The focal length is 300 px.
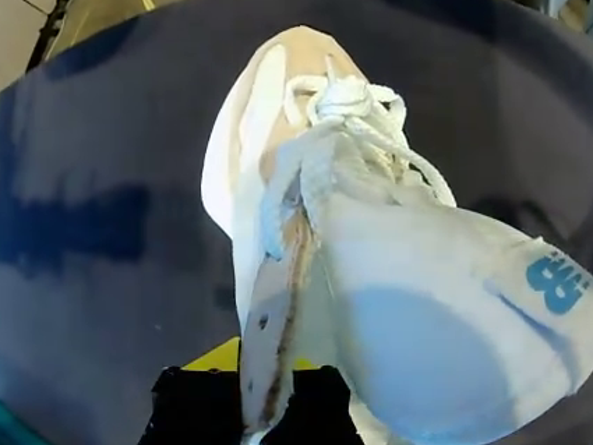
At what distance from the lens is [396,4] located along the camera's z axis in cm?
22.3

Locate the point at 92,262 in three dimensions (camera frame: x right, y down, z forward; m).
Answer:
(-0.206, 0.042, 0.247)

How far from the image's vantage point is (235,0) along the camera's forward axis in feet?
0.80

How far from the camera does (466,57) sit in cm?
21.2

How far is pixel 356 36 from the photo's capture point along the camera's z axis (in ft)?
0.74

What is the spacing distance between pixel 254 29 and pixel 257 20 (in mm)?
14

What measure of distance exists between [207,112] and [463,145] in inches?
8.71

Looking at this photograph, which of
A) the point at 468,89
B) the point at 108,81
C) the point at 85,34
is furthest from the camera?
the point at 85,34

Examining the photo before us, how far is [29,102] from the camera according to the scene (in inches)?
11.18

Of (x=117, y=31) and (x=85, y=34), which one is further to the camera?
(x=85, y=34)

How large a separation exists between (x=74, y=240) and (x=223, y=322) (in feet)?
0.63

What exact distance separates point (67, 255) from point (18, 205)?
14.5 cm

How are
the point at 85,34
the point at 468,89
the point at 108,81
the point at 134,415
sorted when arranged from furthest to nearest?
the point at 85,34 > the point at 108,81 > the point at 134,415 > the point at 468,89

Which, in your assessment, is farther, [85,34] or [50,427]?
[85,34]

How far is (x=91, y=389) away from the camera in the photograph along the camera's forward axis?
0.24m

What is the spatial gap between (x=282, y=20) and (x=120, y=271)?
289 mm

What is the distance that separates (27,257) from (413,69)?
0.49 meters

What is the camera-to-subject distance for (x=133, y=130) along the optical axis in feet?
0.82

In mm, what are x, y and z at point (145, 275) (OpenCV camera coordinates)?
(-134, 48, 238)

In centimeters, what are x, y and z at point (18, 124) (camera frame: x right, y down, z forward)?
(-42.1, -15.8, 28.5)

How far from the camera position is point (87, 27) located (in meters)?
1.22

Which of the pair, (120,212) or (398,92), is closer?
(398,92)

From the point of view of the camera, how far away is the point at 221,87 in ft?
0.78
